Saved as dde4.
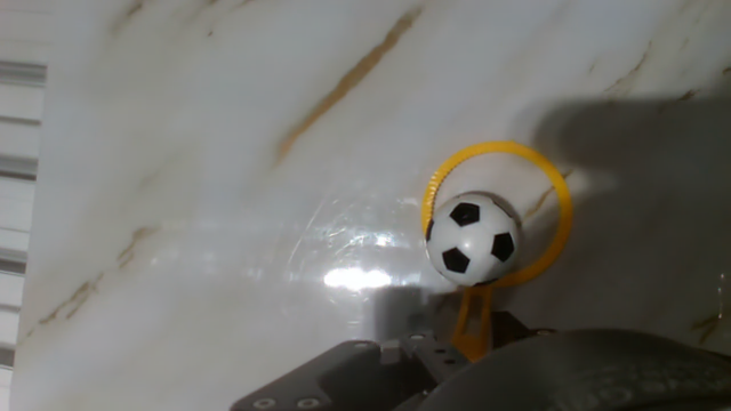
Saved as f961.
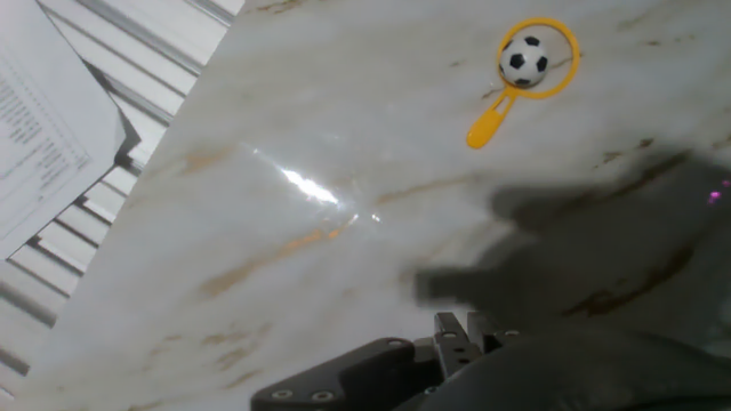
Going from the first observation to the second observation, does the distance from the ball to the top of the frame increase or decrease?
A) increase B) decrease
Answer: B
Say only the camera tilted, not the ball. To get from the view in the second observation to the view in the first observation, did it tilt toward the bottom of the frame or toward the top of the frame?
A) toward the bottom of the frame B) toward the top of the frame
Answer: B
